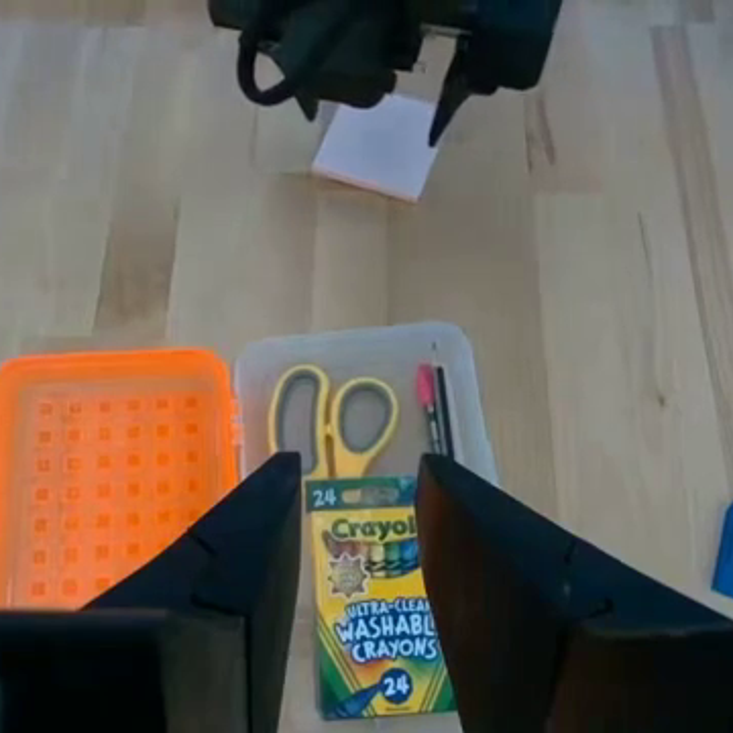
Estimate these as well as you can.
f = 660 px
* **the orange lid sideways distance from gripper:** Left 0.123 meters.
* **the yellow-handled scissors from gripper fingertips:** 0.262 meters.
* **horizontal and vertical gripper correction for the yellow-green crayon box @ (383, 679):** Right 0.028 meters; down 0.184 meters.
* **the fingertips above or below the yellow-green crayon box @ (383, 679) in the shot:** Above.
